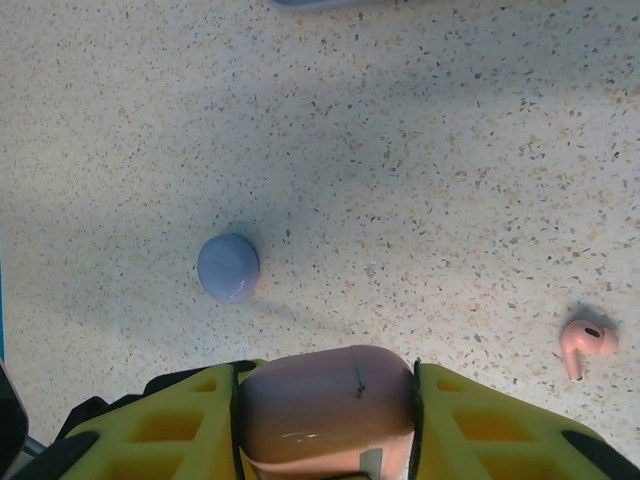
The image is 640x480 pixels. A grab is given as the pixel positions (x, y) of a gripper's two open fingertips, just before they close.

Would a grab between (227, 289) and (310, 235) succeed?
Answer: No

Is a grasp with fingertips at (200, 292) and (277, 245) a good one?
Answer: Yes

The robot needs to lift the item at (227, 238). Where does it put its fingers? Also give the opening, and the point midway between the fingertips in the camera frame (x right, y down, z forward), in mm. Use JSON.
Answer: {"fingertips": [[223, 220], [245, 314]], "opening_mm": 71, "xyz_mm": [-64, 17, 289]}

